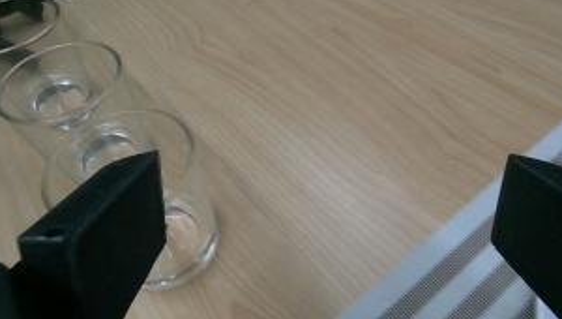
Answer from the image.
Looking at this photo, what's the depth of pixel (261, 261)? 24.9 cm
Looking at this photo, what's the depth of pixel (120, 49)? 40.1 cm
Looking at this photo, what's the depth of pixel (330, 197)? 27.4 cm
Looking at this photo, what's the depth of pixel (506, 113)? 30.9 cm
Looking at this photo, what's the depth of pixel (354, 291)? 23.3 cm
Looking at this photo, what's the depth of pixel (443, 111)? 31.5 cm
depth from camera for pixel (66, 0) 47.0 cm
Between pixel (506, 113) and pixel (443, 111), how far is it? 4.8 cm
